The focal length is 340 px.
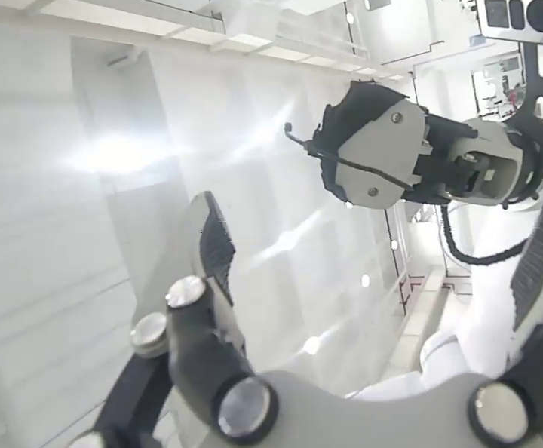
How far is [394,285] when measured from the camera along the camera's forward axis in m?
7.375

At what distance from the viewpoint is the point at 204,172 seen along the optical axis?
5014 mm

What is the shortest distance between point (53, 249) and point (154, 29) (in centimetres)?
266.0

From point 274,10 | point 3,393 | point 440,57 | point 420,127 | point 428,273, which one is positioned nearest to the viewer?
point 420,127

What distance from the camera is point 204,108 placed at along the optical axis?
5.004 meters

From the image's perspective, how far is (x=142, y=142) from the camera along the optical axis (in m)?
4.636

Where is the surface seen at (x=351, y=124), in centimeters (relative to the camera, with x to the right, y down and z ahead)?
(3.7, -4.7, 15.0)

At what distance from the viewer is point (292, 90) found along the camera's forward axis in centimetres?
588.6

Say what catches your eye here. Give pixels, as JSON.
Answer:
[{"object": "zip tie", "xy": [359, 167]}]

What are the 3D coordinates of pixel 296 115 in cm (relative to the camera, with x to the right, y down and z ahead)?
(44.9, -195.7, 594.6)

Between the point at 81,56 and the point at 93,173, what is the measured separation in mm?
1296

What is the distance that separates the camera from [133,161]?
15.140ft

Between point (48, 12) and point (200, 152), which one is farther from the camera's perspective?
point (200, 152)

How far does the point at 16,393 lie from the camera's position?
171.78 inches

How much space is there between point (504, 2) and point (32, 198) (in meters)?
4.653

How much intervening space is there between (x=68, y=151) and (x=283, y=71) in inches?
127.61

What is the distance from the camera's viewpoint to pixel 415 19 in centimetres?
593.9

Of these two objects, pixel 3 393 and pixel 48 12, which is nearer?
pixel 48 12
